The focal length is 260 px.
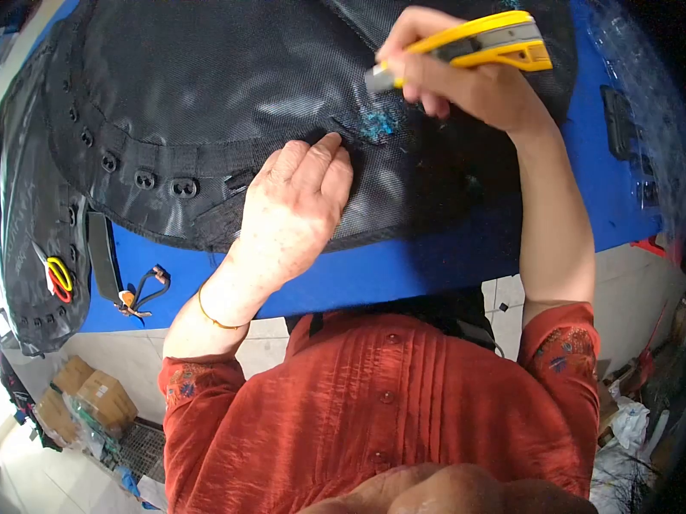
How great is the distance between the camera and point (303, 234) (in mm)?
191

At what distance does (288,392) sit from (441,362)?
14.3 cm

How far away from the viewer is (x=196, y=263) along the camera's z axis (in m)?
0.294

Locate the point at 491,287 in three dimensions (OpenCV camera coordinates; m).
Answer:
(0.667, 0.126, 1.032)

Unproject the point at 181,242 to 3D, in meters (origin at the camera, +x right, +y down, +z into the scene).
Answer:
(-0.199, -0.020, 0.280)

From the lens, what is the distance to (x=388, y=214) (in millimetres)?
260

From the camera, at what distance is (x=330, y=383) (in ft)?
0.708

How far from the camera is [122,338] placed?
1.574 m

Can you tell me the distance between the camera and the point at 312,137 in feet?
0.766

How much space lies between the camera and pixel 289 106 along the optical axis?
0.224 metres

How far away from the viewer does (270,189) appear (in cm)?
18.5

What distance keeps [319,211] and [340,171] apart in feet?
0.126

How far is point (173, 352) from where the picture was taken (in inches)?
10.71

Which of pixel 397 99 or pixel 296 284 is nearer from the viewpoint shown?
pixel 397 99

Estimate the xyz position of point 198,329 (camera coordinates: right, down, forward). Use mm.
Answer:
(-160, 80, 253)

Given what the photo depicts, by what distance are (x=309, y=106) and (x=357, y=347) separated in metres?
0.241

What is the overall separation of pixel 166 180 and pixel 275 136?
14.8 cm

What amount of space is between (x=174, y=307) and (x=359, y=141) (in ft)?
1.108

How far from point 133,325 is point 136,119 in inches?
13.59
